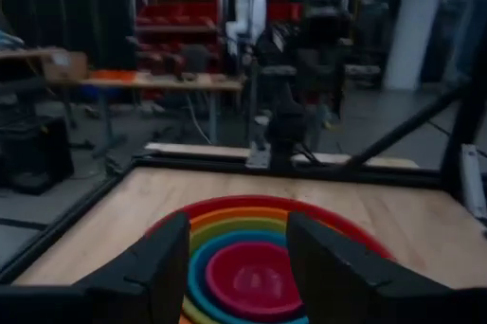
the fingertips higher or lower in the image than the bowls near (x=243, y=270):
higher
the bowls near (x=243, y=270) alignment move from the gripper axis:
2.1 centimetres to the right, then 18.2 centimetres down
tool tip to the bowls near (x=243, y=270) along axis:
21.4 centimetres
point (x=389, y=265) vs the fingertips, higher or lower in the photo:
lower
